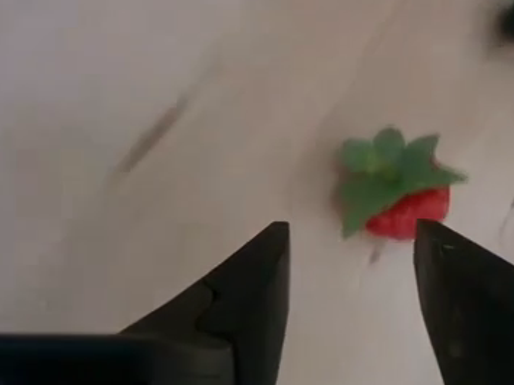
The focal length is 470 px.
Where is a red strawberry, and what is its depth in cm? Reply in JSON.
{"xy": [423, 206], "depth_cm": 14.9}
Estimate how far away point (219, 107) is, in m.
0.142
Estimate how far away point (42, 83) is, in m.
0.120
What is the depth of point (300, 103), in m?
0.154
